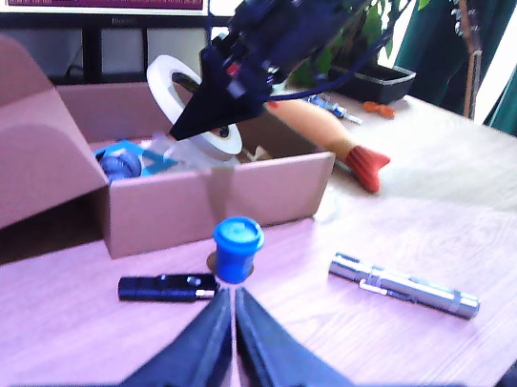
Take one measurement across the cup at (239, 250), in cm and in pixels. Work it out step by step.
Actual size ~ 3.0 cm
Edges: (217, 250), (258, 250)
Size in the image = 258 - 217 = 41 px
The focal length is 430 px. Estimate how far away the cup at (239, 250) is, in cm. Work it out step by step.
Depth = focal length * actual size / size in the image = 430 * 3.0 / 41 = 31.5 cm
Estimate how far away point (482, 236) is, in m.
0.433
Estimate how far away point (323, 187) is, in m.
0.402
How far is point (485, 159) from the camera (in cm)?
61.0
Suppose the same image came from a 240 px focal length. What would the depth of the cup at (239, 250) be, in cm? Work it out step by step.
Depth = focal length * actual size / size in the image = 240 * 3.0 / 41 = 17.6 cm
